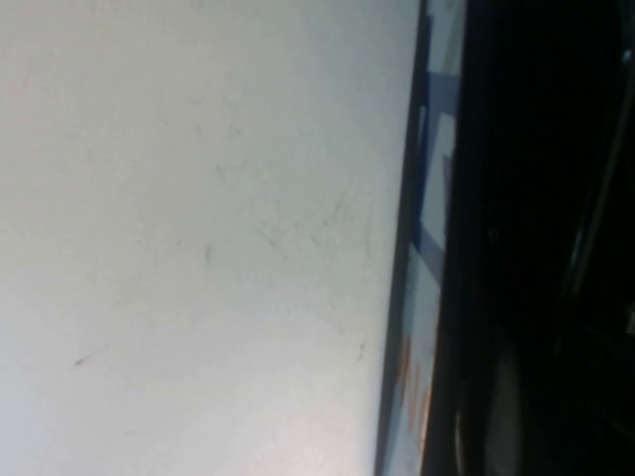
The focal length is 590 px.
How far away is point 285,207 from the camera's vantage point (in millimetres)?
147

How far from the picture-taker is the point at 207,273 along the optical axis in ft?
0.50

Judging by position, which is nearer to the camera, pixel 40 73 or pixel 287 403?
pixel 40 73

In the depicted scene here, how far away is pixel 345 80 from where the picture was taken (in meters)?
0.14

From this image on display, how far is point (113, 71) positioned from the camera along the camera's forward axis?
13.8 centimetres

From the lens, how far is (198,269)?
0.497 feet

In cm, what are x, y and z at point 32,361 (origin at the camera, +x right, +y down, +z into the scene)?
(-7.3, 3.1, 15.8)

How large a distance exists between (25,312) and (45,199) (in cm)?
3.1

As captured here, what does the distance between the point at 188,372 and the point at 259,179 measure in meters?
0.06

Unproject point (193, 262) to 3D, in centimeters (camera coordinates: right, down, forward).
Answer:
(-2.9, 0.4, 15.1)

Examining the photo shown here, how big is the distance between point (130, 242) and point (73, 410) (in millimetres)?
51

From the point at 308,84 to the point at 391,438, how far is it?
0.09 metres

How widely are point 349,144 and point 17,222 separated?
0.275 feet

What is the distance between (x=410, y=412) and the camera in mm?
142

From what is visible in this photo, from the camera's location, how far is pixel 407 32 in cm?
13.6

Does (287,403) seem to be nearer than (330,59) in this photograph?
No

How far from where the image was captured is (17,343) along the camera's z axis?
157 mm

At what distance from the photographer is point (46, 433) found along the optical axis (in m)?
0.17

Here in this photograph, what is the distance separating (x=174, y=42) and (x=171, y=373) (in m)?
0.08

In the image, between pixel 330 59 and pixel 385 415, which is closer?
pixel 330 59

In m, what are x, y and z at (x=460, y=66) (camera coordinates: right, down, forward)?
(0.029, -0.034, 0.113)
